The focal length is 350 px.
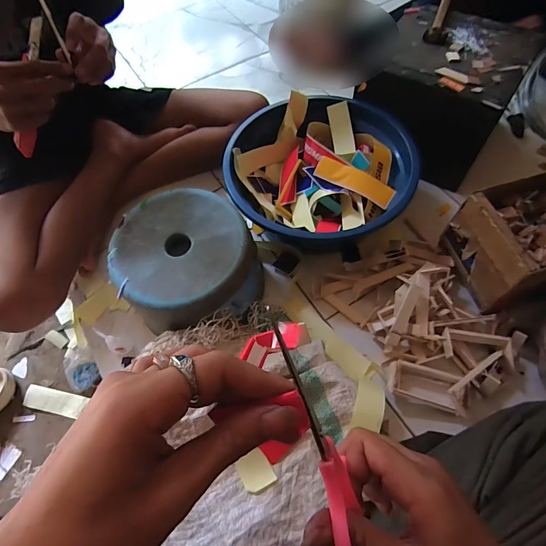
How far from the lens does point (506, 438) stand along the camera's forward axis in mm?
457

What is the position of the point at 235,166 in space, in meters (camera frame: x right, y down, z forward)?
(-0.072, -0.206, 0.680)

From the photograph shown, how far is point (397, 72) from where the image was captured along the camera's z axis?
0.650 meters

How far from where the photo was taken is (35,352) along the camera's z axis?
77.2 centimetres

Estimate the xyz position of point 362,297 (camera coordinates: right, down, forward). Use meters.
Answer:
(0.169, 0.045, 0.661)

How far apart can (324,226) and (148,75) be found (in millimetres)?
772

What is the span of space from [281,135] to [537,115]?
62.7 centimetres

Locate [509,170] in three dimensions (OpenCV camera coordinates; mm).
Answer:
(564, -245, 836)

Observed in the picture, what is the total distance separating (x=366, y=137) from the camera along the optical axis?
2.348 feet

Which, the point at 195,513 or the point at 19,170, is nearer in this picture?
the point at 195,513

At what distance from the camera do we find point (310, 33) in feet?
3.076

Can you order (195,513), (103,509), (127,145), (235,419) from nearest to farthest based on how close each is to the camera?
(103,509), (235,419), (195,513), (127,145)

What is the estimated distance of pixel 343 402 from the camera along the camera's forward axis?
52.8 centimetres

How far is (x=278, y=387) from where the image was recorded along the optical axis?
0.186 metres

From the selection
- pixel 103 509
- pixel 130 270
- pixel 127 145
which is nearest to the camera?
pixel 103 509

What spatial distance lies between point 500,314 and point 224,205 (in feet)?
1.722

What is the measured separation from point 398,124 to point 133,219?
0.513 meters

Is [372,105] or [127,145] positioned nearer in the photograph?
[372,105]

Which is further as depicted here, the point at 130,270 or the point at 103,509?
the point at 130,270

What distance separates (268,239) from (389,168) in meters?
0.277

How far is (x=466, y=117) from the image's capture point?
0.626 meters

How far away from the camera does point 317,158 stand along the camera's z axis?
2.271 ft

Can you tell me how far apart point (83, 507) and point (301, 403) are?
4.07 inches
